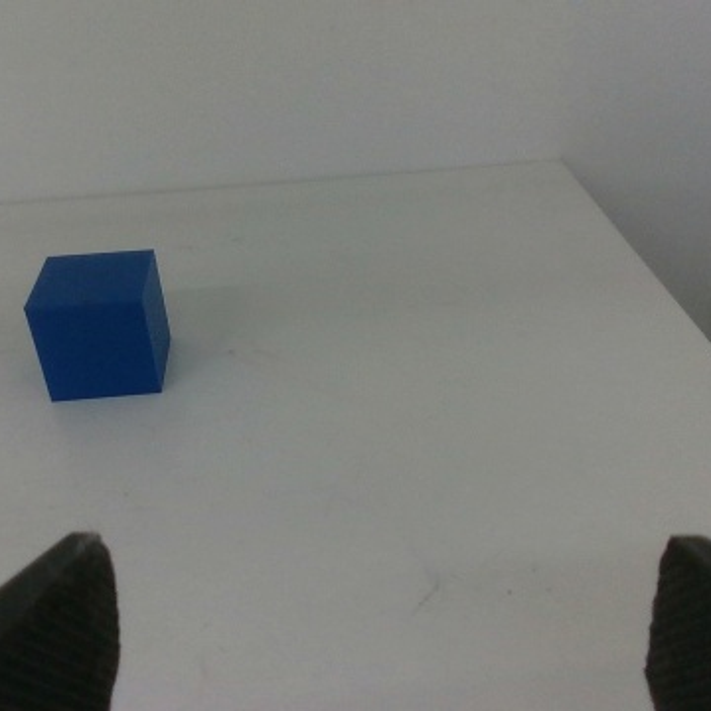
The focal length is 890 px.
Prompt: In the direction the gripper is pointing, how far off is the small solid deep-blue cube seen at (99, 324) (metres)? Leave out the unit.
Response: 0.271

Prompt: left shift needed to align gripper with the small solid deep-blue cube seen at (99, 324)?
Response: yes

